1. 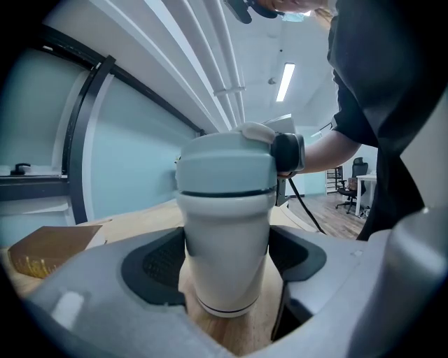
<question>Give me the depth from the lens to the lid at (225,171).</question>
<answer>5.4 cm</answer>
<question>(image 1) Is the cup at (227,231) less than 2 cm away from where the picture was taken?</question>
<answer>Nope</answer>
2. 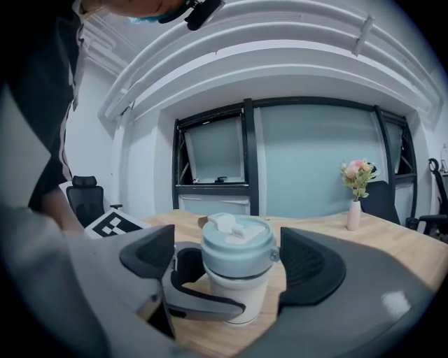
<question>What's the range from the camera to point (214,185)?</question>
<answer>107.8 cm</answer>
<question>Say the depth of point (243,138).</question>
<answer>95.7 cm</answer>
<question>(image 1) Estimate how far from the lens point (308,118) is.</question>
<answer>298.4 cm</answer>
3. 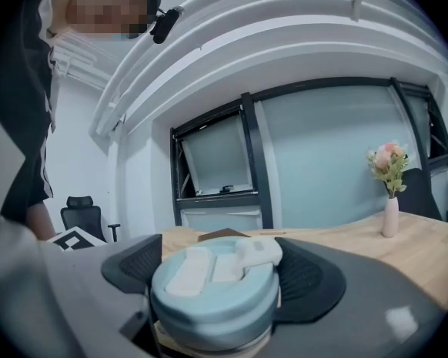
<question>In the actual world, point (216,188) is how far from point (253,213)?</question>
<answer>58.2 cm</answer>
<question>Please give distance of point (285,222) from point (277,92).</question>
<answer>112.1 cm</answer>
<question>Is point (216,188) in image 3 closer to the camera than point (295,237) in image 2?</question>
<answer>Nope</answer>
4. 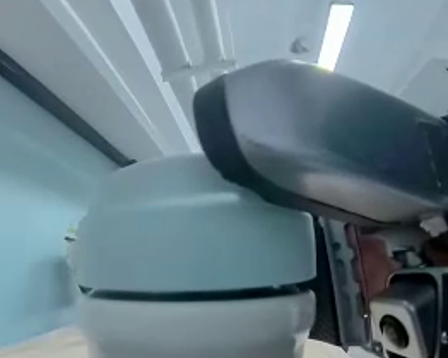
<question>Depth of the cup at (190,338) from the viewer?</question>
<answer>4.7 cm</answer>
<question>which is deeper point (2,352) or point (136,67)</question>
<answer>Point (136,67)</answer>
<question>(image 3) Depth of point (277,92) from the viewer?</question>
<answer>85.9 cm</answer>
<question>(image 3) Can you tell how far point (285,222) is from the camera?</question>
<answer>85.0 cm</answer>
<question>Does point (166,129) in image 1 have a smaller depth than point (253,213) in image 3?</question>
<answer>Nope</answer>
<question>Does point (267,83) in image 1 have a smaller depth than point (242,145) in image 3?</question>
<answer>Nope</answer>
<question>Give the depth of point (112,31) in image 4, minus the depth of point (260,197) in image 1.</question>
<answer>112.7 cm</answer>
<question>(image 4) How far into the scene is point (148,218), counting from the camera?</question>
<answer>5.5 cm</answer>
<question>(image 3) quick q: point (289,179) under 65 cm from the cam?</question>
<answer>Nope</answer>
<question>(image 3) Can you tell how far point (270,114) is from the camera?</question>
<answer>93.2 cm</answer>
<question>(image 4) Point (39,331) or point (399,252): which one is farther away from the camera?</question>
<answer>Point (39,331)</answer>
